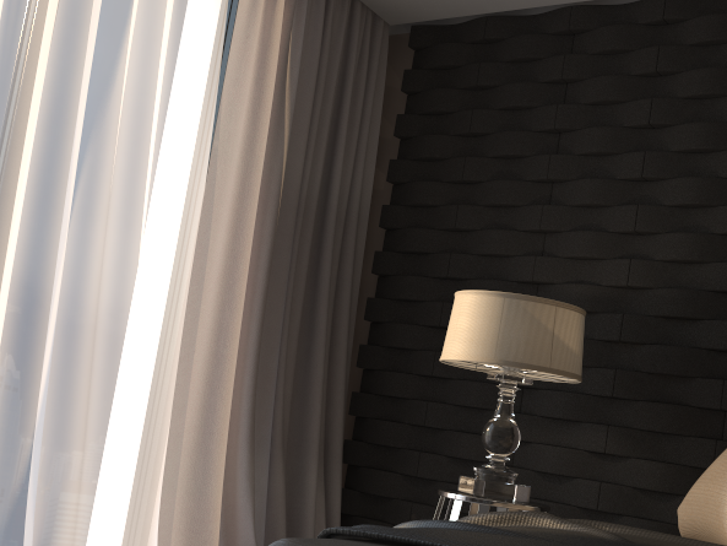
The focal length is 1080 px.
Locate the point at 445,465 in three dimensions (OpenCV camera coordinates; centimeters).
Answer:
(32, 74, 414)

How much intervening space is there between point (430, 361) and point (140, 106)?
4.87 feet

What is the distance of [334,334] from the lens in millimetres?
4483

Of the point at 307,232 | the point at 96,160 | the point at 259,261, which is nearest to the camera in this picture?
the point at 96,160

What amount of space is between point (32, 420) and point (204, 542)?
89cm

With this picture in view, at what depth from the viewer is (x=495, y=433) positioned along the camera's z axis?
3374mm

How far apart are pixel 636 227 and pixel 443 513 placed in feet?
4.31

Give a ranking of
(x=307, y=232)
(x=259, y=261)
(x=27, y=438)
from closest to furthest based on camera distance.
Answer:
(x=27, y=438), (x=259, y=261), (x=307, y=232)

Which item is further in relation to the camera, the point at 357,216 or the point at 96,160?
the point at 357,216

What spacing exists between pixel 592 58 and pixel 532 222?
0.67 m

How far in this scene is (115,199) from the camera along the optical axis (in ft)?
11.6

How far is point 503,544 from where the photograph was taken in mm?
1790

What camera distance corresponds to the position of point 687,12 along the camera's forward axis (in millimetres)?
3861

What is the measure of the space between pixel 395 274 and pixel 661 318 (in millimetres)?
1223

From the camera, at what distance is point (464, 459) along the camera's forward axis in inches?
162

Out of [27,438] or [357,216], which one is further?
[357,216]

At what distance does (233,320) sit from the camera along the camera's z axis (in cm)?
391

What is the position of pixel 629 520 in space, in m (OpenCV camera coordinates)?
(0.91, 0.85, 3.59)

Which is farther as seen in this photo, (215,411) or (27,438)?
(215,411)

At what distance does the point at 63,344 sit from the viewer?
134 inches

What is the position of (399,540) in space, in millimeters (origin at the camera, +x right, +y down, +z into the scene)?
(61, 461, 1848)

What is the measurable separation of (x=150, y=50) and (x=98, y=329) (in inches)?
35.9

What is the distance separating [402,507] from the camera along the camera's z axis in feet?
13.8
